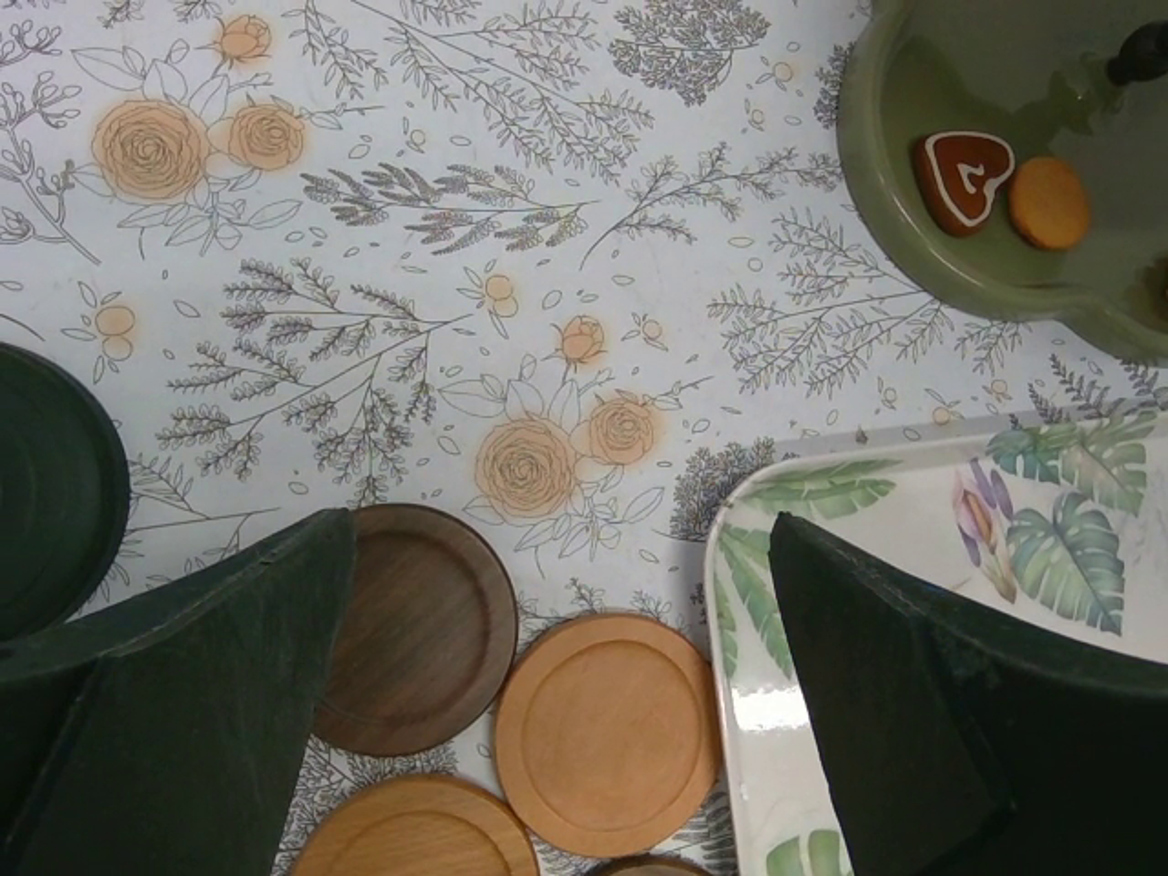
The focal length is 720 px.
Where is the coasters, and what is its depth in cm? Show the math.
Location: (603, 730)
Edges: (495, 750), (714, 720)
Size in pixels = sqrt((714 - 495)^2 + (750 - 720)^2) = 221 px
Real size ≈ 8.4 cm
Distance from the camera = focal length * real size / size in pixels = 720 * 8.4 / 221 = 27.4 cm
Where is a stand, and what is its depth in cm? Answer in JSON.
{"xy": [895, 110], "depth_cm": 31.6}
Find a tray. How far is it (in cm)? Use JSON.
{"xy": [740, 548], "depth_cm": 28.7}
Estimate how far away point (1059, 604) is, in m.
0.31
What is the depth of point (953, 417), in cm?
31.5
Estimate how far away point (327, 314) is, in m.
0.27
